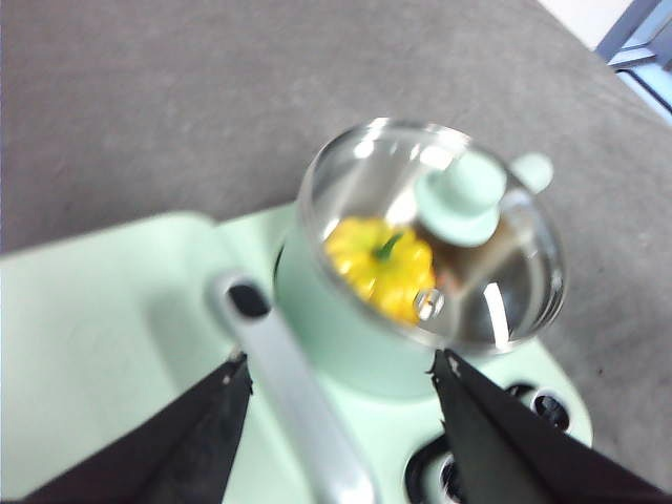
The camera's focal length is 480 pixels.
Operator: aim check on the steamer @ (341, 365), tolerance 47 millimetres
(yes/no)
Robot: No.
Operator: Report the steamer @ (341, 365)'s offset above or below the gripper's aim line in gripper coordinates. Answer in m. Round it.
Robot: Down: 0.09 metres.
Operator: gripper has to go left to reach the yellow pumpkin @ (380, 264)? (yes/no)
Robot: No.
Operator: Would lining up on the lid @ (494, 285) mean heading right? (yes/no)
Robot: Yes.
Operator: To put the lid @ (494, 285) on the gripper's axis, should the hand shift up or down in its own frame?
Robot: Down.
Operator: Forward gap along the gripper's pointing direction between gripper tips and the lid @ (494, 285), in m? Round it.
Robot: About 0.18 metres.
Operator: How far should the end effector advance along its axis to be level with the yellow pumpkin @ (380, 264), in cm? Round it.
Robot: About 16 centimetres.
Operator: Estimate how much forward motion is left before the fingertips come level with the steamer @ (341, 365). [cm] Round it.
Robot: About 13 centimetres.
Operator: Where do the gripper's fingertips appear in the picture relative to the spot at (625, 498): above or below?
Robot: Above.
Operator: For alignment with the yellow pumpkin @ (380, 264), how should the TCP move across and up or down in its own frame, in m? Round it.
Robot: Right: 0.02 metres; down: 0.04 metres.
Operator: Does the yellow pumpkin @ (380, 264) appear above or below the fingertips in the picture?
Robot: Above.
